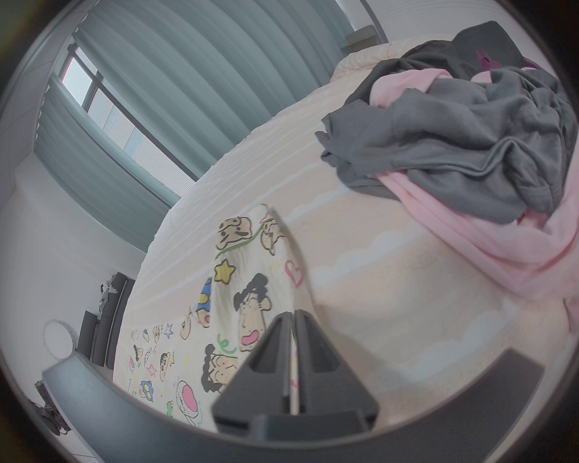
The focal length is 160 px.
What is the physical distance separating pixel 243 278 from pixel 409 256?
0.428ft

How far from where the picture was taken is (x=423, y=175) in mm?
77

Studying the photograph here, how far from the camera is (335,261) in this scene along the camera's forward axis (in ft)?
0.369

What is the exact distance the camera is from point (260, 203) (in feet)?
0.751

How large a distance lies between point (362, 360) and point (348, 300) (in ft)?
0.125

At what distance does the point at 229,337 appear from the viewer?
107 mm

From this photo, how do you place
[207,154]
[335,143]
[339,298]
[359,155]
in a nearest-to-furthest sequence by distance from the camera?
[339,298]
[359,155]
[335,143]
[207,154]

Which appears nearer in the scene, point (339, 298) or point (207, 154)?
point (339, 298)

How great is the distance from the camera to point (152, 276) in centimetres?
40.4

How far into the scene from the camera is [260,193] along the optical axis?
24.7 cm

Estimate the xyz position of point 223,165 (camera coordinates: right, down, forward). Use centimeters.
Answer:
(-29.9, -30.1, 64.8)

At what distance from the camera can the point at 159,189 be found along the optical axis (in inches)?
49.16

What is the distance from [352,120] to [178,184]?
5.716 ft

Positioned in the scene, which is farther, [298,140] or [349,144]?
[298,140]

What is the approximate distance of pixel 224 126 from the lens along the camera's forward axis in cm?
100.0

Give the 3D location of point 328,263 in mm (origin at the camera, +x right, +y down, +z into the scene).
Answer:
(30, 24, 115)

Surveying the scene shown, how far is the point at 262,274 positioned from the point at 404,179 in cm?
12.9

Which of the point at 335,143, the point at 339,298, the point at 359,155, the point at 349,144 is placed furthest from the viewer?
the point at 335,143

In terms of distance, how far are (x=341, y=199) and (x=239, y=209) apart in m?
0.177

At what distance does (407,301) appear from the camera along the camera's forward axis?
0.072m

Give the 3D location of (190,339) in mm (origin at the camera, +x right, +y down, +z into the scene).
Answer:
(-107, 117, 132)

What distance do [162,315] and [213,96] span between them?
1307 millimetres

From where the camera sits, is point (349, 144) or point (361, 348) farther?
point (349, 144)
